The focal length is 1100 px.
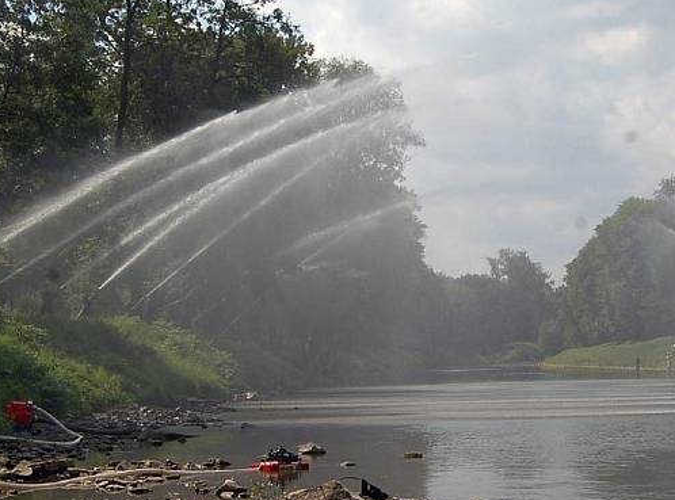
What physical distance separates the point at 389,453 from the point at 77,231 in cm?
3604

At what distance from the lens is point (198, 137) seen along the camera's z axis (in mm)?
74833

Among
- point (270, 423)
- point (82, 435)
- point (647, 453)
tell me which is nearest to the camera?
point (647, 453)

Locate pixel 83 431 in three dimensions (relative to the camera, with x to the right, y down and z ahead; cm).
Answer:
(-868, 622, 3821)

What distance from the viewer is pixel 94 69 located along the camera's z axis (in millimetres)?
62289

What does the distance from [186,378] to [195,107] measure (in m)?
20.6

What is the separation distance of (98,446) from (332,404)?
27471 millimetres

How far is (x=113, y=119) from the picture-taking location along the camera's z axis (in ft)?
248

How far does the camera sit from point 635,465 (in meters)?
27.5

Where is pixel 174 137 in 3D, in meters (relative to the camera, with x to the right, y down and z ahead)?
(-10.90, -7.52, 74.68)

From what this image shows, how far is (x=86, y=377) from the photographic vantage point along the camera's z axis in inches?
1959

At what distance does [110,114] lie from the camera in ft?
243

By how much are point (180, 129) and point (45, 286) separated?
1390cm

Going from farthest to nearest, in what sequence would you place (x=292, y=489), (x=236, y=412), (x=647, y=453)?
(x=236, y=412) > (x=647, y=453) > (x=292, y=489)

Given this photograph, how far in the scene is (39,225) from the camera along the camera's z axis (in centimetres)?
6312

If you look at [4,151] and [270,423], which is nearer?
[270,423]

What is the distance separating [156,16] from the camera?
231ft

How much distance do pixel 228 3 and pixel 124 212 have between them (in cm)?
1797

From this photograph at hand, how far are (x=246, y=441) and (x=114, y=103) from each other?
41.2 metres

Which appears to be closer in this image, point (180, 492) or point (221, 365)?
point (180, 492)

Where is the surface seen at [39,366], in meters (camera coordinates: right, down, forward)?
(-11.28, 4.43, 42.53)

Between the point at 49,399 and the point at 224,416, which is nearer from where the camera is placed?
the point at 49,399

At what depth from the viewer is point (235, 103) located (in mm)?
78762
